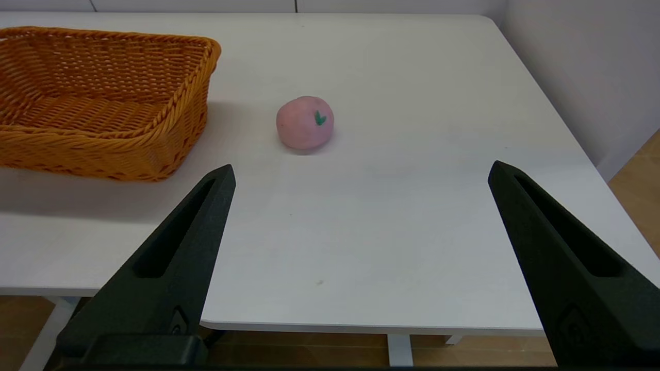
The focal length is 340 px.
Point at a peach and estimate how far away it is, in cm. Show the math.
Pixel: (304, 122)
Opposite edges: (276, 124), (333, 124)
Size in pixels = 333 - 276 = 57 px
Physical size ≈ 6.2 cm
Distance = focal length × physical size / size in pixels = 340 × 6.2 / 57 = 37.0 cm
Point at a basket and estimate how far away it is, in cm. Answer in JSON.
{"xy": [103, 103], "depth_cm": 41.2}
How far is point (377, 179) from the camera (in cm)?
33.9
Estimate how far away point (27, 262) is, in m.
0.260
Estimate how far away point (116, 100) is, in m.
0.421
